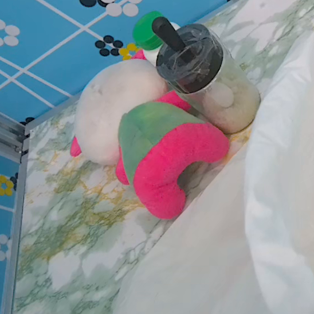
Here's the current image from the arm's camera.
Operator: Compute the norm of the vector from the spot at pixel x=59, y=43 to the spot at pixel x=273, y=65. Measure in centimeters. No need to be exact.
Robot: Close to 32 centimeters.
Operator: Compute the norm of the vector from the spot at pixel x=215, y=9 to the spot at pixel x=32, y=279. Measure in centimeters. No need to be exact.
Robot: Close to 40 centimeters.
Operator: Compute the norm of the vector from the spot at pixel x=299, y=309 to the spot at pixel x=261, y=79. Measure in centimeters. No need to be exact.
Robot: Close to 39 centimeters.
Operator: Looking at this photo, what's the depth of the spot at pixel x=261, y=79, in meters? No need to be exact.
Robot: About 0.44 meters.
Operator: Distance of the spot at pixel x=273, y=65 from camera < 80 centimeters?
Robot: Yes
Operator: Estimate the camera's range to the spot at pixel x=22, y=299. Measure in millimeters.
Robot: It's roughly 540 millimeters from the lens.
